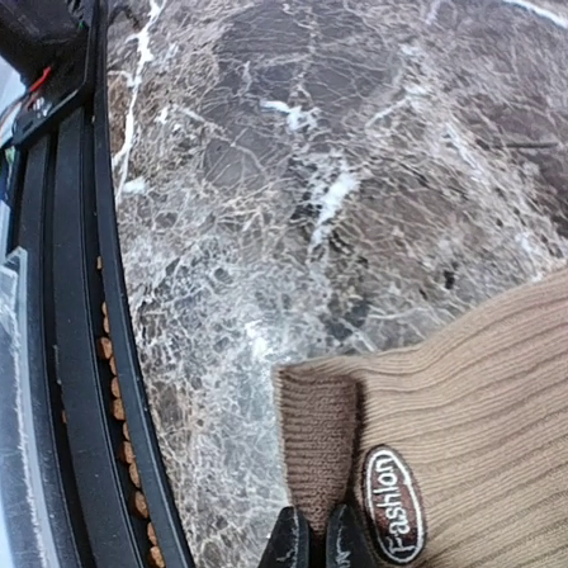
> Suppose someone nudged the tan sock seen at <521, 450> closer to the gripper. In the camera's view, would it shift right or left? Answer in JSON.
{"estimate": "left"}
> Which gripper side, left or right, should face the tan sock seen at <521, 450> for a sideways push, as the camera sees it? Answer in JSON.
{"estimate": "right"}
